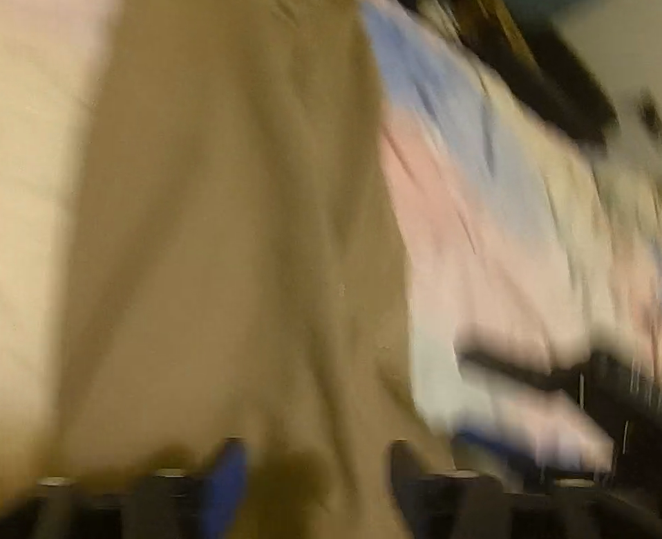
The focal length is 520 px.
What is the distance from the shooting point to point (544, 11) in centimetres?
183.0

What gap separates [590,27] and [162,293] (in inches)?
84.66

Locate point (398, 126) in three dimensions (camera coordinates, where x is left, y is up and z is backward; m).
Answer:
(-0.065, 0.139, -0.488)

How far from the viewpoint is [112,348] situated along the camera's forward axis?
21.8cm

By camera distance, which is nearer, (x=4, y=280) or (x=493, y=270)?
(x=4, y=280)

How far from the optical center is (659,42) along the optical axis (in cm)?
155.6

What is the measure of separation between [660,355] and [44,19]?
1.01 m

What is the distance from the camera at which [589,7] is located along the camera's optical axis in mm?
1762

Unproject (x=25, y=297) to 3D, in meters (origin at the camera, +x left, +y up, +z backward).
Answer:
(0.134, -0.009, -0.201)

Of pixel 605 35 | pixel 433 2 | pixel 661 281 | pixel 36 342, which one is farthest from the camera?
pixel 605 35

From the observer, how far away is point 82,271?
22.5 centimetres

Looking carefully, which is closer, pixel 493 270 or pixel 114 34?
pixel 114 34

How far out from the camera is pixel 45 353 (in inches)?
7.80

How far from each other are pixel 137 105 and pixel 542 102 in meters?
1.43

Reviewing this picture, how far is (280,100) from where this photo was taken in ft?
1.18

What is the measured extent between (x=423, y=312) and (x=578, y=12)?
6.703ft

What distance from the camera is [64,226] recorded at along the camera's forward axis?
227mm
